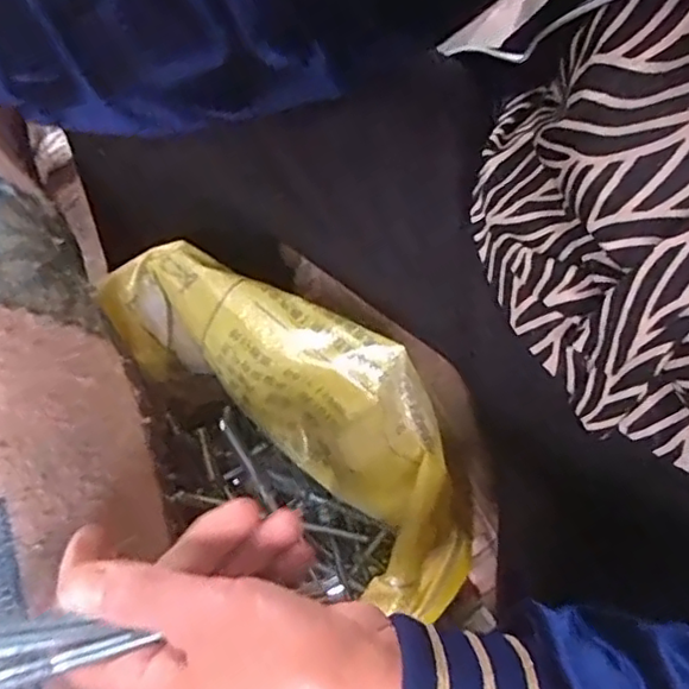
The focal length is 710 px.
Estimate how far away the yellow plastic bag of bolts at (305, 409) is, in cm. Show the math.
Edges: (150, 249), (468, 579)
Physical size ≈ 31.1 cm
Size in pixels = √((468 − 150)² + (579 − 249)²) = 458 px
Depth = focal length × physical size / size in pixels = 710 × 31.1 / 458 = 48.2 cm
